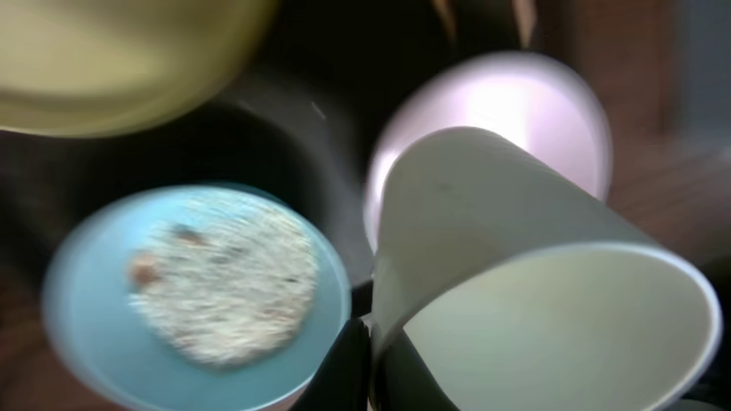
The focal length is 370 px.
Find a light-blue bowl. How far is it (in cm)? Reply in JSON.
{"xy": [126, 363], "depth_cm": 17.6}
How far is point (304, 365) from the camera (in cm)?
18.9
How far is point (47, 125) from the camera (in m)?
0.149
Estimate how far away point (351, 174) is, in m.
0.200
